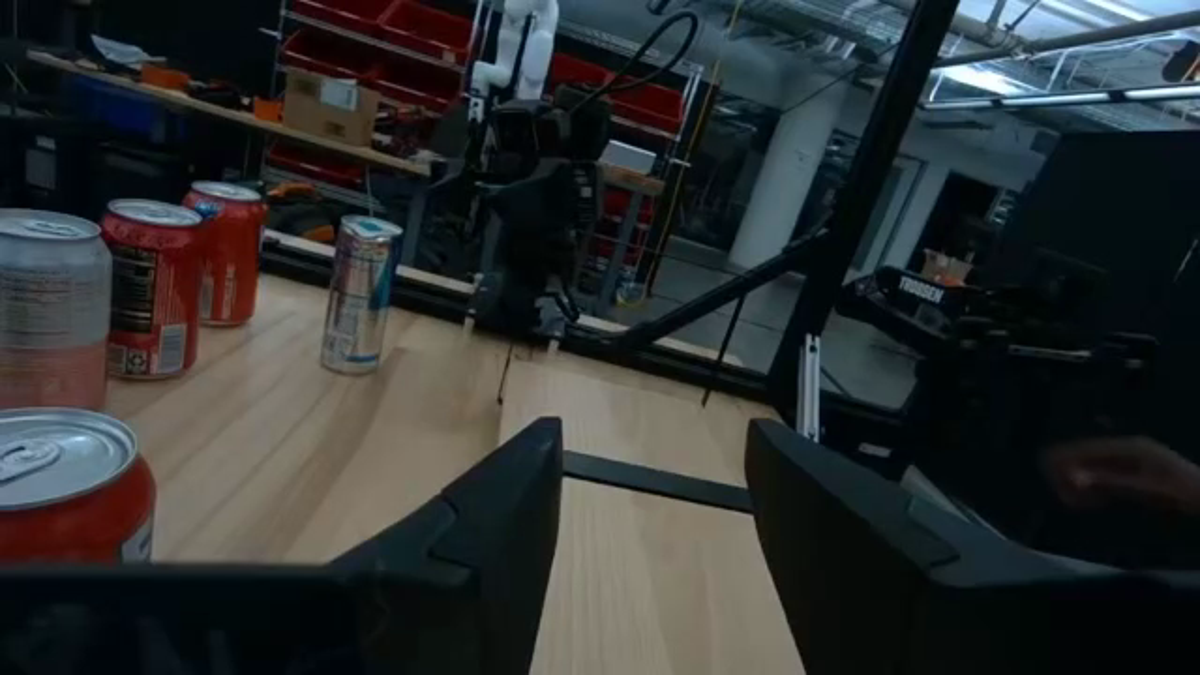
Tip to tip, the silver can near (x=368, y=237) measures about 0.142 meters.
Width-wise, the silver can near (x=368, y=237) comes in at 0.050 meters.
From the viewpoint of this photo, the red can near (x=231, y=207) is 0.529 meters away.
